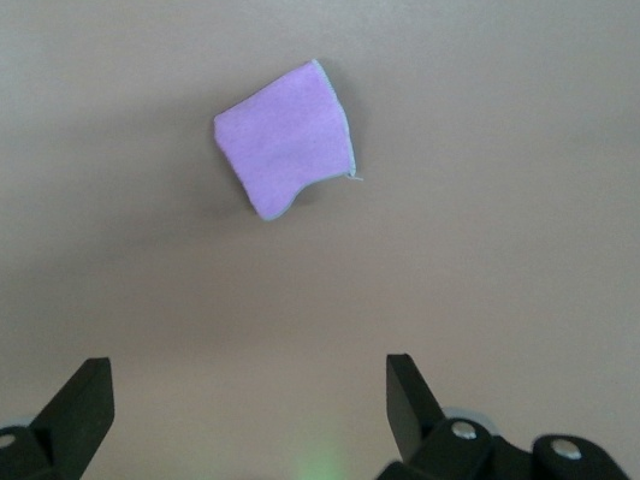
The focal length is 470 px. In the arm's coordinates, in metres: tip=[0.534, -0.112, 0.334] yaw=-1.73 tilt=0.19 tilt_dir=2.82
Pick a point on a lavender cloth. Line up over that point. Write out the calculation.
Lavender cloth: at (285, 142)
Spot straight below the gripper: (277, 160)
Error right in the picture ≈ 0.007 m
Error up in the picture ≈ 0.016 m
Picture right, in the arm's axes = (cos(yaw), sin(yaw)) = (cos(-1.73), sin(-1.73)) = (-0.159, -0.987)
Picture up, in the arm's axes = (-sin(yaw), cos(yaw)) = (0.987, -0.159)
Move = error right × picture right + error up × picture up = 0.007 × (-0.159, -0.987) + 0.016 × (0.987, -0.159) = (0.015, -0.009) m
New position = tip + move = (0.534, -0.112) + (0.015, -0.009) = (0.549, -0.121) m
Length of the move = √(0.015² + (-0.009)²) = 0.017 m
Lined up before moving (within 0.02 m)? 0.017 < 0.02, so yes
